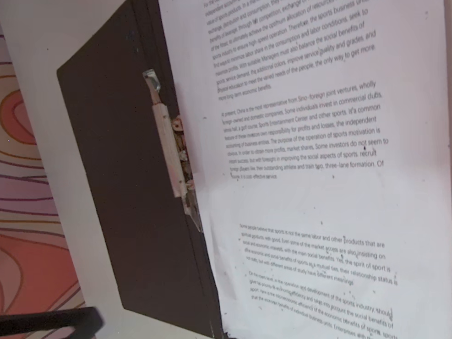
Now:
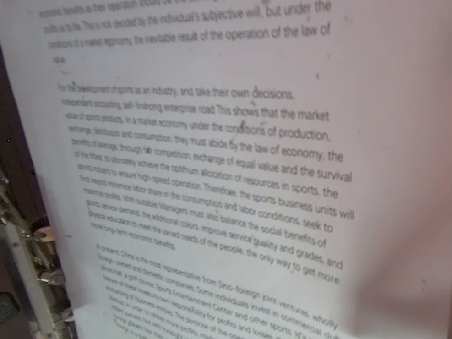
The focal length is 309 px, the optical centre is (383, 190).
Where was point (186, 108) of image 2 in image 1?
out of view
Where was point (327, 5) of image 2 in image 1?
out of view
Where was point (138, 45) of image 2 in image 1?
out of view
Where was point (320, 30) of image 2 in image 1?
out of view
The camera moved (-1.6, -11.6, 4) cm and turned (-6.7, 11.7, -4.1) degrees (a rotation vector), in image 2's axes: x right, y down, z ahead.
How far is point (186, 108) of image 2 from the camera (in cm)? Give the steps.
In image 1: out of view, so can't triangulate
Estimated depth ≈ 11.2 cm
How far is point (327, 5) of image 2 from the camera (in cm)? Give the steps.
In image 1: out of view, so can't triangulate
Estimated depth ≈ 8.5 cm
